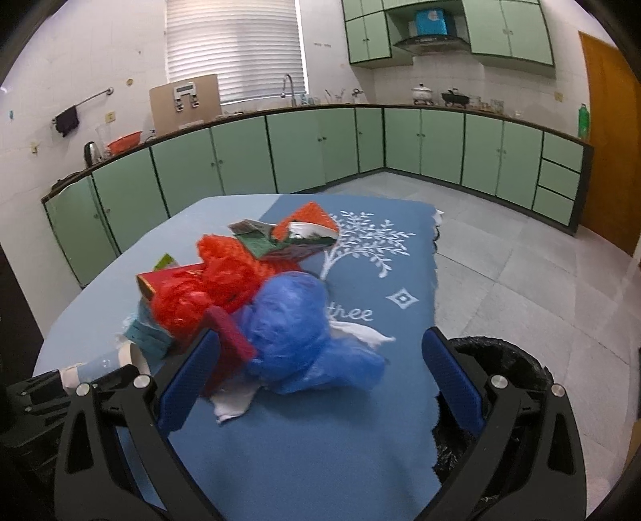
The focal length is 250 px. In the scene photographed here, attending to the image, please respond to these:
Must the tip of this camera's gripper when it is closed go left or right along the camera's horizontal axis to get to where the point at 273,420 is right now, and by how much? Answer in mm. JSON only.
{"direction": "left", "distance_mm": 36}

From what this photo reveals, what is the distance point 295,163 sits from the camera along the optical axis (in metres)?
1.87

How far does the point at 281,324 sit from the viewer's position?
14.9 centimetres

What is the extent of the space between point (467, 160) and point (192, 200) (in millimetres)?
2223

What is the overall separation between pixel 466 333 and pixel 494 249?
0.69 m

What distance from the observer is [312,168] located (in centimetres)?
197.6

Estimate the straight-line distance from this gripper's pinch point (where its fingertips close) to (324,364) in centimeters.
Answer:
3.0

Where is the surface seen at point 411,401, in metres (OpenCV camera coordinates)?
(0.067, 0.103, 0.153)

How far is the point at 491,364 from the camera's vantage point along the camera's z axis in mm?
382

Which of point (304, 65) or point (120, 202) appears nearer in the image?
point (120, 202)

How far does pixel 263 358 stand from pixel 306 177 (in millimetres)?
2004

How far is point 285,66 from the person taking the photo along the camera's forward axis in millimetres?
1857

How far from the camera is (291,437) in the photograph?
0.455 ft

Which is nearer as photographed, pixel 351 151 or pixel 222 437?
pixel 222 437

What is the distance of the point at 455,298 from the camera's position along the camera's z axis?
0.90 m

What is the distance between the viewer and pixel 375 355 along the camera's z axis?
0.14m

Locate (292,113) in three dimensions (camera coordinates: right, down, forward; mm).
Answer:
(-225, -1156, 1644)

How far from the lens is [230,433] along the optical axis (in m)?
0.14

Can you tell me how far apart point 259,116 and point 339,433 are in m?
1.87

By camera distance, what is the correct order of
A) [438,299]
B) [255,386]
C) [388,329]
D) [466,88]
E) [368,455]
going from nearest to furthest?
[368,455]
[255,386]
[388,329]
[438,299]
[466,88]

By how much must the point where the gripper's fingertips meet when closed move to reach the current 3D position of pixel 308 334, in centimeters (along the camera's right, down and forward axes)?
(-0.9, 0.9, 2.1)

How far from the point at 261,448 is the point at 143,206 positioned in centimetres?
164.7

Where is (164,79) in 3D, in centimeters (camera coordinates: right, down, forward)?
(-129.7, -151.6, 127.8)

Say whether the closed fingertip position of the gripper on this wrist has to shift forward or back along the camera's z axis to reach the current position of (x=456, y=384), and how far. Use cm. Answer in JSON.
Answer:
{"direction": "back", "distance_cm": 5.5}

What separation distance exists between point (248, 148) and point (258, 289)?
5.580 ft

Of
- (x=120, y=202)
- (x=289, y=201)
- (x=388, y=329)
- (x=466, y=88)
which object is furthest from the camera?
(x=466, y=88)

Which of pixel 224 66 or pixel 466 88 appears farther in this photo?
pixel 466 88
